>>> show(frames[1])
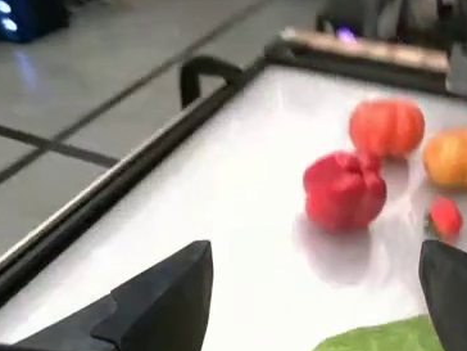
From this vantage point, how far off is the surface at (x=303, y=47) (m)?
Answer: 0.73
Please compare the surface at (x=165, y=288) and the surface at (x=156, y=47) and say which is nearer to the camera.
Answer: surface at (x=165, y=288)
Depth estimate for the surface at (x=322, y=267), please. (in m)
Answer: 0.36
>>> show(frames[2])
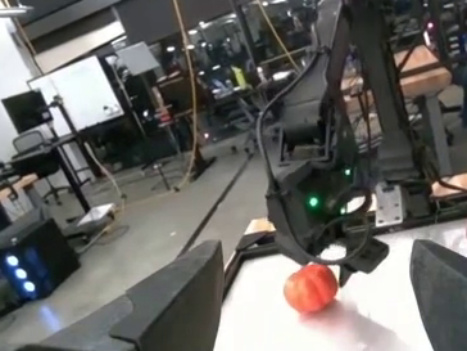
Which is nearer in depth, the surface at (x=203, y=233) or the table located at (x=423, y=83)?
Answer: table located at (x=423, y=83)
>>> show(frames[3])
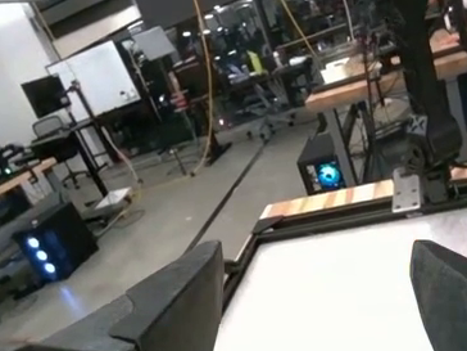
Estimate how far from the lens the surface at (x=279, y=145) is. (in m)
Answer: 4.44
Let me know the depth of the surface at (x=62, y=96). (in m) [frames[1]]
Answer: 2.41
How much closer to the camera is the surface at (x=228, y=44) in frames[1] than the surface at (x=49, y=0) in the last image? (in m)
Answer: 2.21
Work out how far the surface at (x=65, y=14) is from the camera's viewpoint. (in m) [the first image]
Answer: 3.23
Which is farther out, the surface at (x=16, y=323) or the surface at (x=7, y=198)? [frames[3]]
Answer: surface at (x=7, y=198)
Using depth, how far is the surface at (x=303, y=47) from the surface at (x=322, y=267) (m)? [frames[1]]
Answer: 0.48
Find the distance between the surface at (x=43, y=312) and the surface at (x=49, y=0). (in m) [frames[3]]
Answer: 3.89
